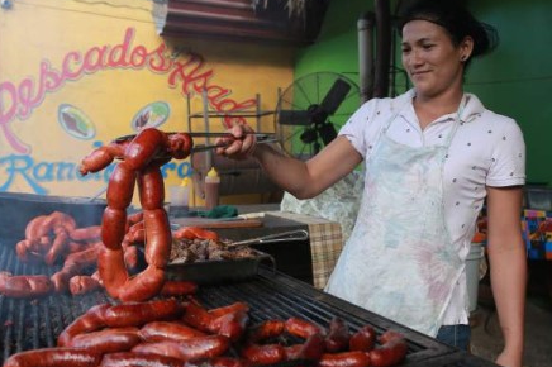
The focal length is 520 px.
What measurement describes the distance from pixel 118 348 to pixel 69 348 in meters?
0.15

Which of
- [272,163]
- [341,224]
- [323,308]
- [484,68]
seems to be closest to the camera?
[323,308]

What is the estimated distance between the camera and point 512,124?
7.55 ft

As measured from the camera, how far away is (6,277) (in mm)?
2403

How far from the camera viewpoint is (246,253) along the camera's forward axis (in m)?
2.92

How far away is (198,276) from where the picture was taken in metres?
2.64

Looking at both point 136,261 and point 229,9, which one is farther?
point 229,9

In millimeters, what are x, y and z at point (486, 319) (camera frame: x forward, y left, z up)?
(5790, -2371, -1530)

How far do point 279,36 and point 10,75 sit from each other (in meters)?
5.01

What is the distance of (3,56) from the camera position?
9569mm

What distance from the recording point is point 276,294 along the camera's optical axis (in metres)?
2.51

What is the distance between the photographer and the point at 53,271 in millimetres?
2975

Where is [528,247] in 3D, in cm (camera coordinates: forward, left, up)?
(504, -249, -63)

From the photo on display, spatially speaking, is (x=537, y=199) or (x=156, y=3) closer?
(x=537, y=199)

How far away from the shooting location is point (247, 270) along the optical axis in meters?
2.77

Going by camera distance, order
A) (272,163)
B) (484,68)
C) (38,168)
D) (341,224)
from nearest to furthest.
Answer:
(272,163)
(341,224)
(484,68)
(38,168)

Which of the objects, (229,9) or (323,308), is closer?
(323,308)

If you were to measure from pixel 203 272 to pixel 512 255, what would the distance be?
1.46 m

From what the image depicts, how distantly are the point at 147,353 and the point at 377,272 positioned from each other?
123 cm

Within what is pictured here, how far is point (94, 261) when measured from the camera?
9.36ft

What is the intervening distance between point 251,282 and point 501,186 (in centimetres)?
133

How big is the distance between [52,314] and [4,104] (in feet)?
28.3

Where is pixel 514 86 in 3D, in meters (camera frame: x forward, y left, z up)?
(6.35, -2.98, 1.21)
